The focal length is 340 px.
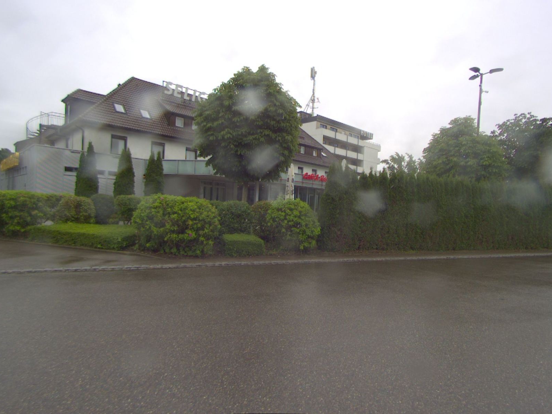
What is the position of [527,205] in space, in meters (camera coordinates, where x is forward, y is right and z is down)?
(16.21, 11.81, -0.07)

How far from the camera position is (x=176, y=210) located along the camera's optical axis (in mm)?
9461

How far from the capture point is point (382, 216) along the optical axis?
12.7 m

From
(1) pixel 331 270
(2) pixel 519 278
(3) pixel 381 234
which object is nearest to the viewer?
(1) pixel 331 270

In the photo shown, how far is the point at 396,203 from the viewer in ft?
42.3

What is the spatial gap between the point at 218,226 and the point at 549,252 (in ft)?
54.2

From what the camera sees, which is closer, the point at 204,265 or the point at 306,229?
the point at 204,265

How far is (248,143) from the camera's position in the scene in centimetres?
1405

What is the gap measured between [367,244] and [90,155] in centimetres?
1471

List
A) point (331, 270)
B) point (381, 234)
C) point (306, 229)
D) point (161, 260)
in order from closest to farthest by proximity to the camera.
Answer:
point (161, 260) → point (306, 229) → point (331, 270) → point (381, 234)

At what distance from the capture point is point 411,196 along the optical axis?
13.2m

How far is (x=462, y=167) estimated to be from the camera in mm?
18429

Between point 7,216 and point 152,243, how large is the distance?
510 centimetres

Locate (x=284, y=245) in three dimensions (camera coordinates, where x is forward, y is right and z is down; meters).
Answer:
(11.27, 0.27, 1.23)

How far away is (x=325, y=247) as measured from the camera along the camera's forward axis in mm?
11717

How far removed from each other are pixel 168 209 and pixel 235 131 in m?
5.57

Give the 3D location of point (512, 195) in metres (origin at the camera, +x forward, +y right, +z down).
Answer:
(15.76, 10.82, -0.51)

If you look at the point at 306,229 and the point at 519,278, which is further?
the point at 519,278

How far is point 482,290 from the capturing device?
586 inches

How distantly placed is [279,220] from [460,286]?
29.3 feet

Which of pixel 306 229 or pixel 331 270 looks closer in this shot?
pixel 306 229

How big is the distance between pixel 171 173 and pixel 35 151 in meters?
7.95

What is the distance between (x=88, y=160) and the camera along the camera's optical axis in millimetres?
17659
